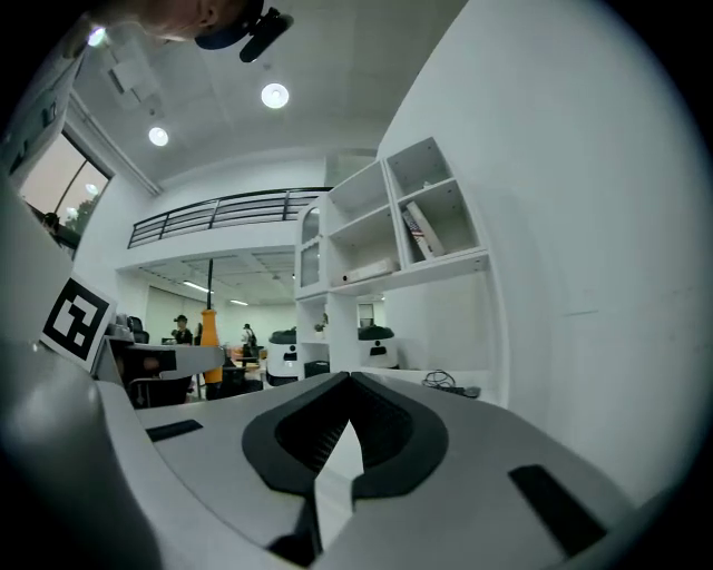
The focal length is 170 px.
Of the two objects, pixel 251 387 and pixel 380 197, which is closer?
pixel 380 197

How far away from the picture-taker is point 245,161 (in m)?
3.190

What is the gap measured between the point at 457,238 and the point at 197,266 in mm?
4596

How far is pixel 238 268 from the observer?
3.423 metres

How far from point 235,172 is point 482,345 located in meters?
5.172

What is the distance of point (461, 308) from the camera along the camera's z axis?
875mm

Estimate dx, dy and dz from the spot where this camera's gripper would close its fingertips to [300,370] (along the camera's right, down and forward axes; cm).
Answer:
(-29.7, 43.4, 81.6)

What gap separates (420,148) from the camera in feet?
2.178

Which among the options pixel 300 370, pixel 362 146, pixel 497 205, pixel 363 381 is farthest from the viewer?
pixel 362 146

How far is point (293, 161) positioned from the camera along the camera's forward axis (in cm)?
336.9

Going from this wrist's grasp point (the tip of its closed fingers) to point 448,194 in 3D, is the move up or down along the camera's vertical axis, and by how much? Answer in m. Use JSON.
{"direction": "up", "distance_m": 0.447}

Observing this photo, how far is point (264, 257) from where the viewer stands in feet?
10.246

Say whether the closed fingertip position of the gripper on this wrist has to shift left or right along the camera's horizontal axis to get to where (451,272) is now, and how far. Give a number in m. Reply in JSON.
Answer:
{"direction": "right", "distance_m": 0.405}

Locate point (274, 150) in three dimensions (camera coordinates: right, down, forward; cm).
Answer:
(-182.5, -326.4, 315.5)

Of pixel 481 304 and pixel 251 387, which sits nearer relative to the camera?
pixel 481 304

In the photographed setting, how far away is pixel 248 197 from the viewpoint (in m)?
2.855

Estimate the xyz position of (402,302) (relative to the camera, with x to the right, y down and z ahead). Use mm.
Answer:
(543, 151, 1750)

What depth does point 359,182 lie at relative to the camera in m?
0.909

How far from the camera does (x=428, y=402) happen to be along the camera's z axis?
2.60 inches

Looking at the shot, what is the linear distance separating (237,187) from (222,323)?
13.793 feet

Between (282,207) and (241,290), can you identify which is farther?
(241,290)

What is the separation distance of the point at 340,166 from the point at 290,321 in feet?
15.476

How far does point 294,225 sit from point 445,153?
2501 millimetres

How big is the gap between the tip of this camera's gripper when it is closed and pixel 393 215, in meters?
0.696

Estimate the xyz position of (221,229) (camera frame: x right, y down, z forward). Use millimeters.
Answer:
(-2290, -1025, 2454)

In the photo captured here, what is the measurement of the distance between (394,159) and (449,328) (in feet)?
3.418

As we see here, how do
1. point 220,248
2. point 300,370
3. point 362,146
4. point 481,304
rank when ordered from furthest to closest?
point 362,146, point 220,248, point 300,370, point 481,304
